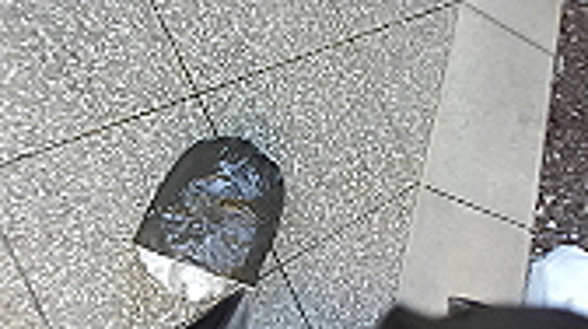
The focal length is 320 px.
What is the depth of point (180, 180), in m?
0.767
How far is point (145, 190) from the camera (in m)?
0.854
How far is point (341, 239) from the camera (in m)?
1.046
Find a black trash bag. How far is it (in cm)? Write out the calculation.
Pixel: (208, 225)
Edge pixels: (193, 264), (246, 142)
Size in the image = √((246 − 193)² + (264 − 142)²) = 133 px
True size ≈ 32.9 cm
Depth = focal length × true size / size in the image = 320 × 32.9 / 133 = 79.2 cm
